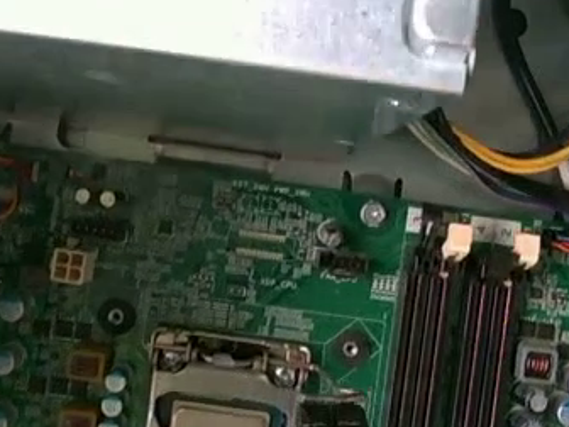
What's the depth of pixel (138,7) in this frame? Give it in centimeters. 7.2
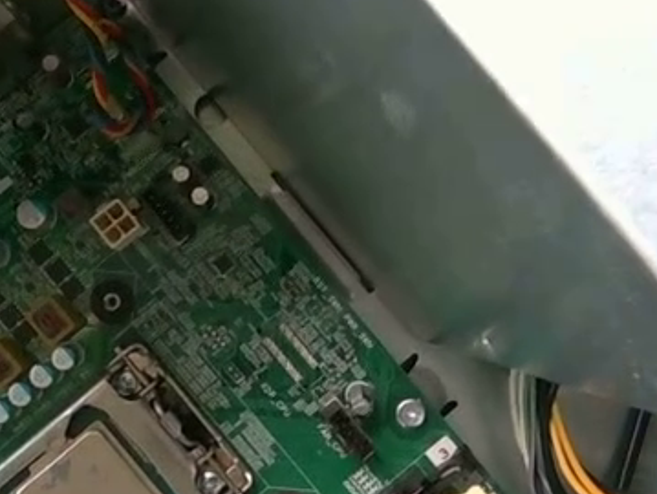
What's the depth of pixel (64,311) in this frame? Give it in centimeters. 18.1
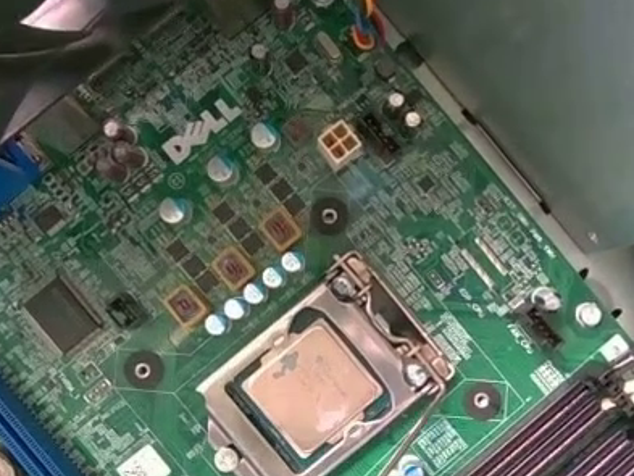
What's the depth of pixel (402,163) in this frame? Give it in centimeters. 19.8
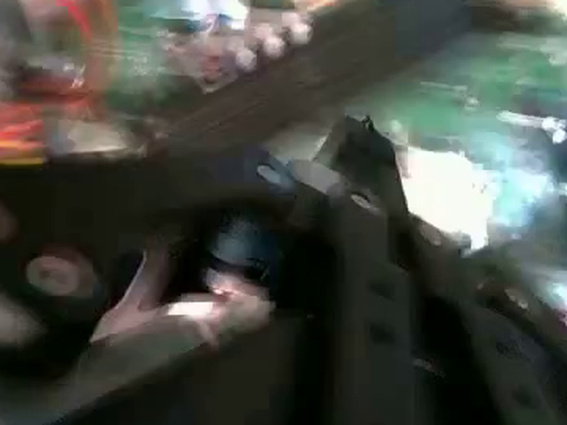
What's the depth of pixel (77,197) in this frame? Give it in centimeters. 8.7
